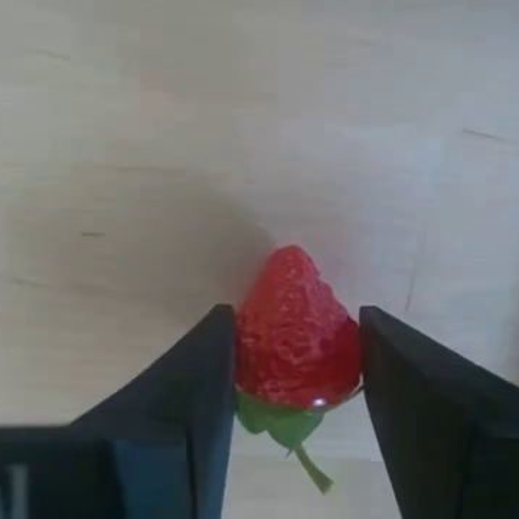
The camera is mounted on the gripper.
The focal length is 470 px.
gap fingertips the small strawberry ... 1.1 centimetres
